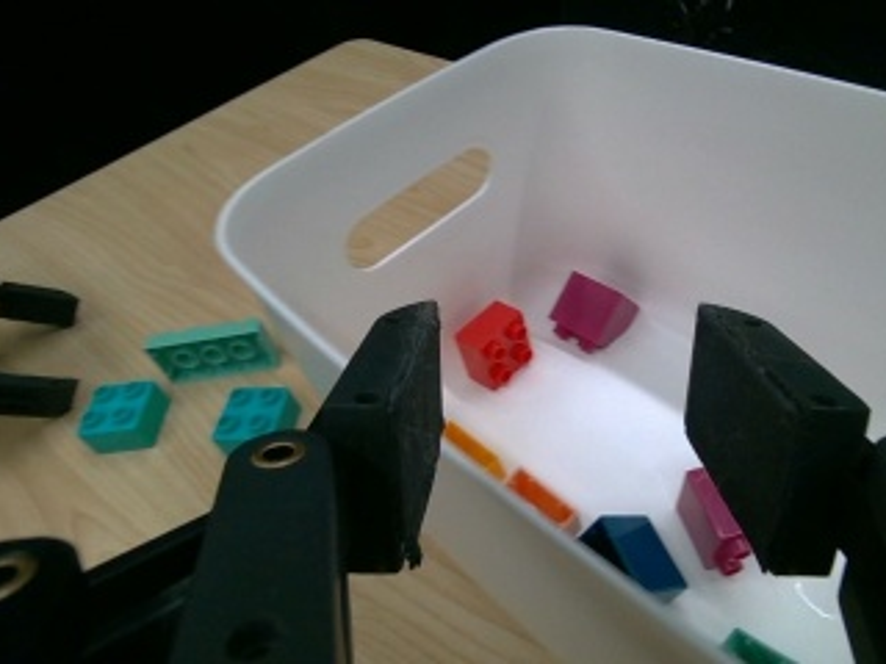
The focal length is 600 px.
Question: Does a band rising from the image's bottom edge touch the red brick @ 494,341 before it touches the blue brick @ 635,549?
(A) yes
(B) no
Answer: (B) no

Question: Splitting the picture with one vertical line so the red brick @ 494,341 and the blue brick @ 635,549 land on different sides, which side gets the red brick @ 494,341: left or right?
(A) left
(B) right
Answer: (A) left

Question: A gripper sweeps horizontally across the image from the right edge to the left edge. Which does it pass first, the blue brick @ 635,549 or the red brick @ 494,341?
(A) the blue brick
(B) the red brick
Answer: (A) the blue brick

